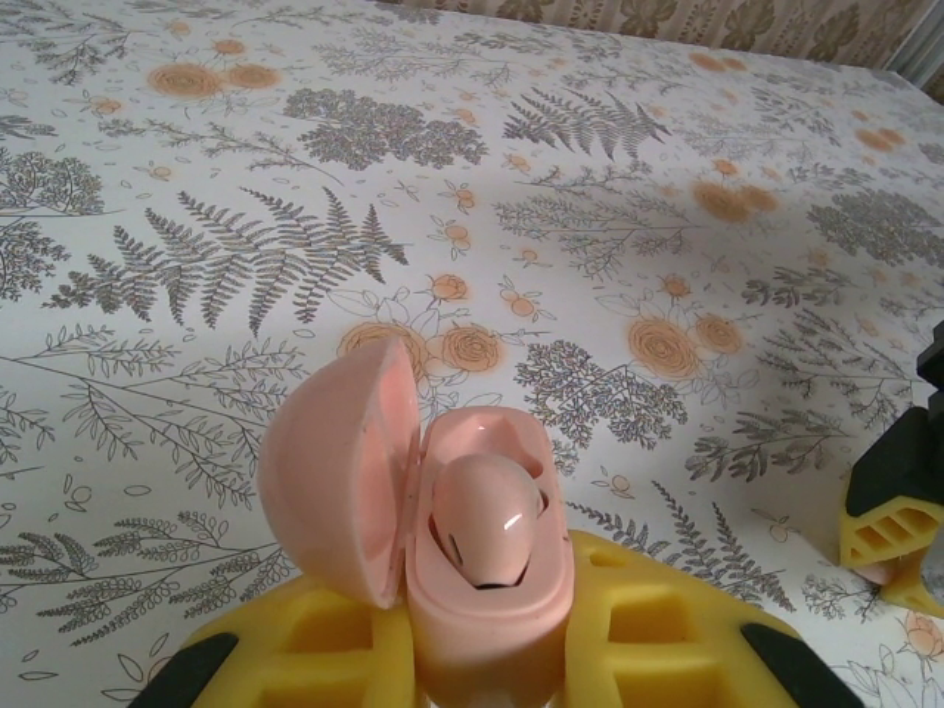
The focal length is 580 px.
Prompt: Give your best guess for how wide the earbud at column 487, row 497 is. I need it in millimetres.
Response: 12 millimetres

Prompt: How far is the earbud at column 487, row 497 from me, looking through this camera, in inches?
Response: 2.6 inches

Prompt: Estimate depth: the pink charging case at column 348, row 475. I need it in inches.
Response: 2.4 inches

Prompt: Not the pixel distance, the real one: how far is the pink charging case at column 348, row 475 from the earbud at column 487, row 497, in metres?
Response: 0.016 metres

